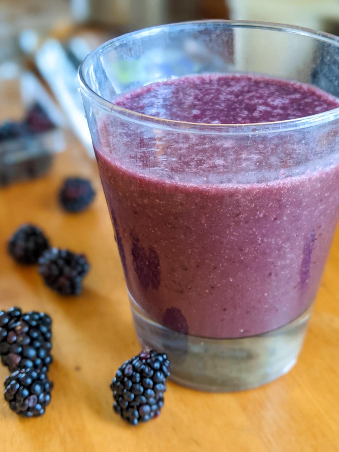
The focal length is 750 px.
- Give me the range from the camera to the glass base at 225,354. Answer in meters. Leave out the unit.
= 0.264
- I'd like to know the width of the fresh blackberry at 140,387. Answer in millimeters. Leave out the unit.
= 18
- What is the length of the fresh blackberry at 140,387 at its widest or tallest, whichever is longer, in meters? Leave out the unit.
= 0.026
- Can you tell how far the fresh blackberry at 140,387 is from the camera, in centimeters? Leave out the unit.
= 25.5
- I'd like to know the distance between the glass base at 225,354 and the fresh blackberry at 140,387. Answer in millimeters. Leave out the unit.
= 32
